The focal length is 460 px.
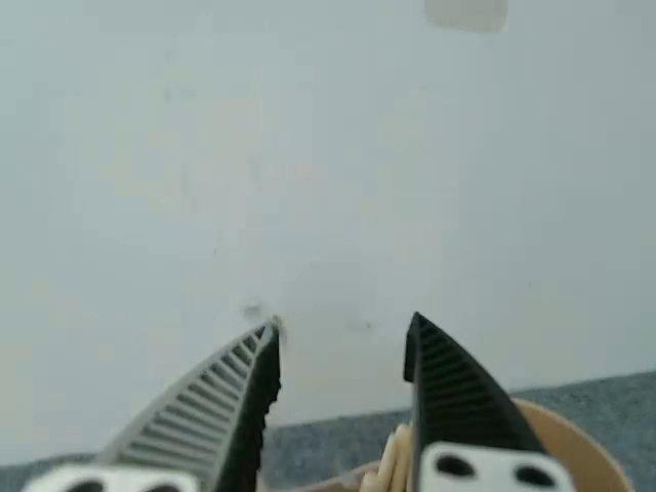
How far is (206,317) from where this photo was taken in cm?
38.0

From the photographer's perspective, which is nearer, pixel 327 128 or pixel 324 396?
pixel 327 128

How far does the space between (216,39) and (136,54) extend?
0.05m

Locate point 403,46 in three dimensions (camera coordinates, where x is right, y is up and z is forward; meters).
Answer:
(0.049, 0.131, 0.299)

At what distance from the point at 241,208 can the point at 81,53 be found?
13.4 cm

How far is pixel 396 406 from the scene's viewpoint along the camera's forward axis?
1.461ft

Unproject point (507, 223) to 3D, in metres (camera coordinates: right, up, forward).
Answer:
(0.146, 0.021, 0.376)

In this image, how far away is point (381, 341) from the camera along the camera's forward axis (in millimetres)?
419

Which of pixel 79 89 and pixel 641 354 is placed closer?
pixel 79 89

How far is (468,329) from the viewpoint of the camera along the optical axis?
426 mm

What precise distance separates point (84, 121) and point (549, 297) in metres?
0.40

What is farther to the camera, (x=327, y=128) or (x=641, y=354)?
(x=641, y=354)

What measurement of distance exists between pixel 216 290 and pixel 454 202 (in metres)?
0.20

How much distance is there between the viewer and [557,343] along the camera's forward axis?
450 millimetres

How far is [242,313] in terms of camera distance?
0.38 metres

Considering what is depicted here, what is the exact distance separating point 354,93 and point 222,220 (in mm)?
129

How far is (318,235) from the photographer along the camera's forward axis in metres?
0.36

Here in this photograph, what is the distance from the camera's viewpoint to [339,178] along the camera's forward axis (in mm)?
336

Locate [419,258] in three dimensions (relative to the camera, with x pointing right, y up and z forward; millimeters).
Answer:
(76, -8, 380)

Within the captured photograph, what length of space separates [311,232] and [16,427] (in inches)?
12.51

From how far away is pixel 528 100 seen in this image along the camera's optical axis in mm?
333
